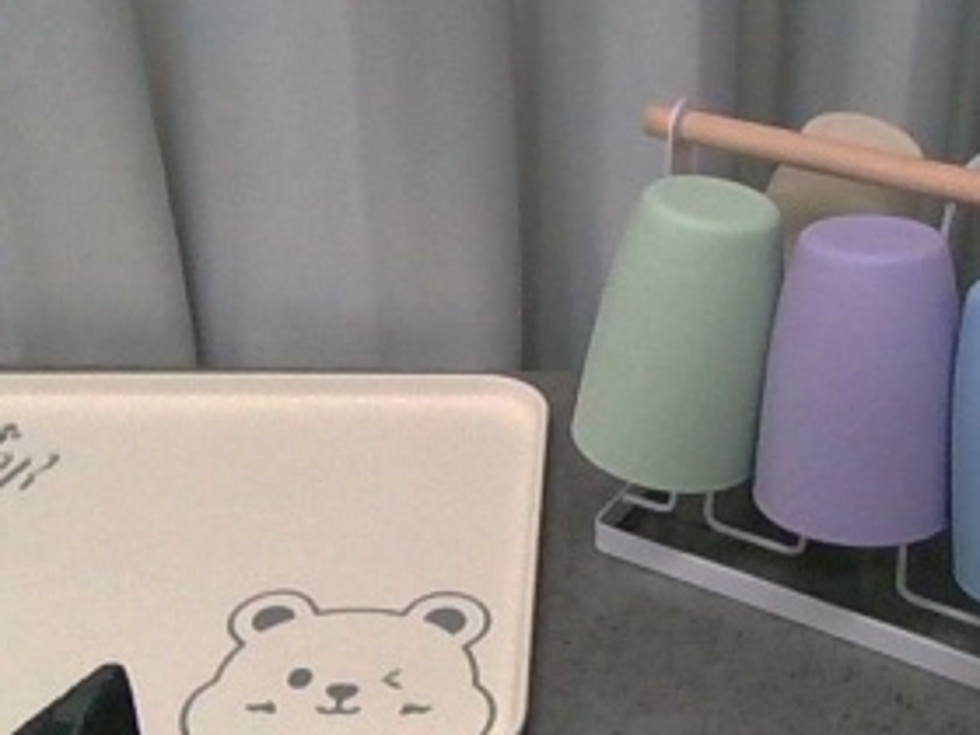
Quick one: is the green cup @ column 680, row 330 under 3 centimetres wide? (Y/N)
N.
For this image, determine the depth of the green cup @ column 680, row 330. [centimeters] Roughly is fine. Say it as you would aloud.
Fifty-two centimetres.
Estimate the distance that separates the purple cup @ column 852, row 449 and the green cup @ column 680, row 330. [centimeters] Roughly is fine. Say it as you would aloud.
Eight centimetres.
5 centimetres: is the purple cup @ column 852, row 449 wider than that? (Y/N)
Y.
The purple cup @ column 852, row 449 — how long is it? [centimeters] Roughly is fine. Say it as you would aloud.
Twelve centimetres.
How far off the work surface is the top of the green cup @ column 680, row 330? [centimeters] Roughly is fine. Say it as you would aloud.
Sixteen centimetres.
